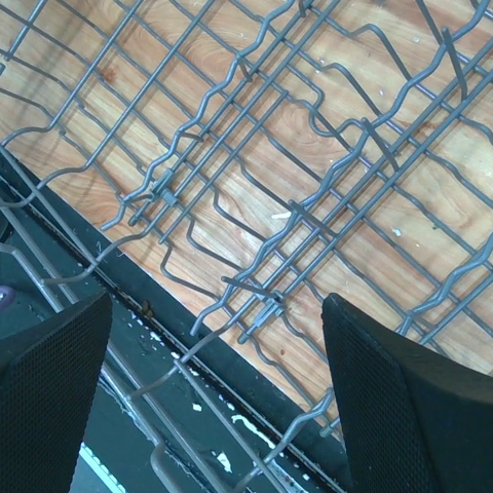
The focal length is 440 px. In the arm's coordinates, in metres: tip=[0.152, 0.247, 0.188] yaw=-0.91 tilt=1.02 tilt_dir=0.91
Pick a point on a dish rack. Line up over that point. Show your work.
Dish rack: pixel (372, 128)
Spot straight below the gripper: (319, 294)
Gap right in the image ≈ 0.040 m
Gap up in the image ≈ 0.110 m
Image right, in the arm's axes = (cos(yaw), sin(yaw)) = (cos(-0.91), sin(-0.91)) = (0.614, -0.790)
Image up, in the arm's axes = (-sin(yaw), cos(yaw)) = (0.790, 0.614)
Move = gap right · image right + gap up · image up = 0.040 · (0.614, -0.790) + 0.110 · (0.790, 0.614) = (0.111, 0.036) m
Goal = tip + move = (0.152, 0.247) + (0.111, 0.036) = (0.263, 0.283) m
Length of the move = √(0.111² + 0.036²) = 0.117 m
Lined up before the move (within 0.02 m)? 0.117 ≥ 0.02, so no
